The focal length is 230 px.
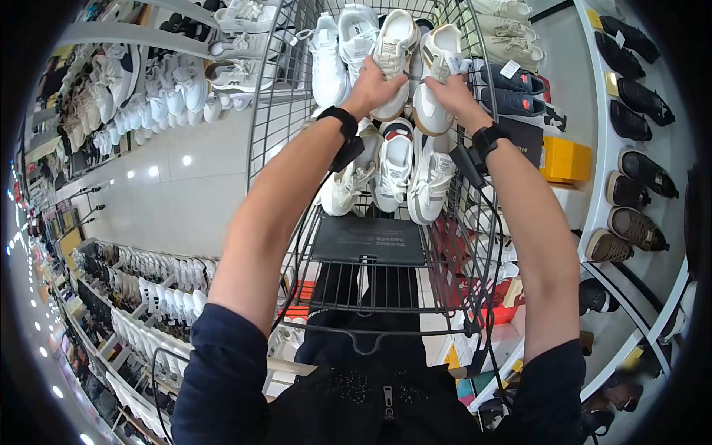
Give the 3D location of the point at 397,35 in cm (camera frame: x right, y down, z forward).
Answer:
(8.4, -36.9, 33.6)

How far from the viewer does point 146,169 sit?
128.0 cm

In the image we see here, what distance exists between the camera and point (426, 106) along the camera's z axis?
38.9 centimetres

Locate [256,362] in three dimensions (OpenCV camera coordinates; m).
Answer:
(-0.086, 0.122, 0.156)

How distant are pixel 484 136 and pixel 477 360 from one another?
0.425 m

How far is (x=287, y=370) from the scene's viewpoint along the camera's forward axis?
14.49 inches

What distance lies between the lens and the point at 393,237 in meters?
0.560

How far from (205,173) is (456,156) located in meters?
1.631

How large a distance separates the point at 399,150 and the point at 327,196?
0.716ft

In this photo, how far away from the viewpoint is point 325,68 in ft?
1.560

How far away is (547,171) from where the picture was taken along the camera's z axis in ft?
2.068

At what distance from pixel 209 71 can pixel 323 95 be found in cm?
46.4

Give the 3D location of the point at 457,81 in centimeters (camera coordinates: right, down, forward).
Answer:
(17.3, -23.8, 30.5)

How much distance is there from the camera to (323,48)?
0.447m

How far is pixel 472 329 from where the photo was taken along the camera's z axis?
1.213 ft

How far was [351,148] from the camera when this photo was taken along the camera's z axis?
1.142 feet
